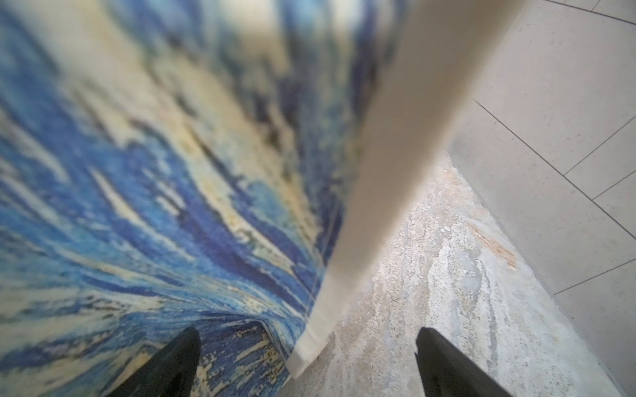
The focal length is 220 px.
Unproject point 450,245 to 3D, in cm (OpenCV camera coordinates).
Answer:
(14.4, 3.4, 22.5)

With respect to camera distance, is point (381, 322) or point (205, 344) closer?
point (205, 344)

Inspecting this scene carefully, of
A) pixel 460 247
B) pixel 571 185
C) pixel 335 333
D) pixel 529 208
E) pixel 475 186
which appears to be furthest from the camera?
pixel 475 186

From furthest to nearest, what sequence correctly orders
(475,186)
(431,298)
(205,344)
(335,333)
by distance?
1. (475,186)
2. (431,298)
3. (335,333)
4. (205,344)

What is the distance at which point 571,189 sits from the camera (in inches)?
9.85

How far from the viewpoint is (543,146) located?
277 mm

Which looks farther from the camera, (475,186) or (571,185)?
(475,186)

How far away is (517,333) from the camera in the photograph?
0.583ft

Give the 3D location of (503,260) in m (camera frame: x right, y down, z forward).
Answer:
(0.196, 0.047, 0.223)

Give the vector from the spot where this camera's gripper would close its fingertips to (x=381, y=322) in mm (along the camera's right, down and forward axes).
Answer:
(55, 29, 73)

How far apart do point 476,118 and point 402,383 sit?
15.74 inches

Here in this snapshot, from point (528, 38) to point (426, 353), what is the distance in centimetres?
42.1

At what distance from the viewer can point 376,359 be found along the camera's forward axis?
15.1 centimetres

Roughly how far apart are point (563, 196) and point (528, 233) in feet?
0.179

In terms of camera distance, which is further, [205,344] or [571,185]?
[571,185]

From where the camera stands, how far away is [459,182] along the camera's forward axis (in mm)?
295

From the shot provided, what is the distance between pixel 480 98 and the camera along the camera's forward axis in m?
0.362

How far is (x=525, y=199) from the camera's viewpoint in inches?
11.59

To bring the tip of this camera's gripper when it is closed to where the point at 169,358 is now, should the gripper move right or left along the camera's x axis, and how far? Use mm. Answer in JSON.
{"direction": "left", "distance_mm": 47}

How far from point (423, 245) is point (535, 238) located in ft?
0.602

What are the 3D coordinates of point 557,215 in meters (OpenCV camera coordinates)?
(0.293, 0.005, 0.261)

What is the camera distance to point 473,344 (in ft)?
0.548

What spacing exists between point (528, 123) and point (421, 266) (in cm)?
26.0

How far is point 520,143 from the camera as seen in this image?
0.302m

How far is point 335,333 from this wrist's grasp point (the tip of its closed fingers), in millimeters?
73

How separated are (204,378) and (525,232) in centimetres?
38.8

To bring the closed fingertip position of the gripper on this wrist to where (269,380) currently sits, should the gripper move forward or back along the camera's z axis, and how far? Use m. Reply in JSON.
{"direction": "forward", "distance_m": 0.036}
